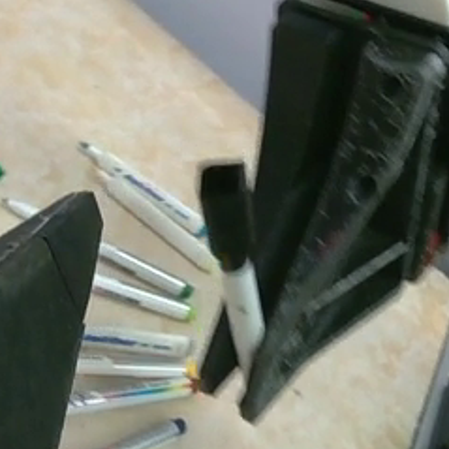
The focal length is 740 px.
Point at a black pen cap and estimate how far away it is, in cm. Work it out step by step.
Location: (226, 201)
Edge pixels: (205, 220), (253, 212)
Size in pixels = sqrt((253 - 205)**2 + (220 - 212)**2) = 49 px
Real size ~ 1.2 cm
Depth = focal length * real size / size in pixels = 740 * 1.2 / 49 = 18.1 cm
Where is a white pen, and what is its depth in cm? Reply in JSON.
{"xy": [164, 434], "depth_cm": 37.8}
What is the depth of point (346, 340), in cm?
54.8
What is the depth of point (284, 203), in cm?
23.5
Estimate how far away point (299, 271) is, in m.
0.226
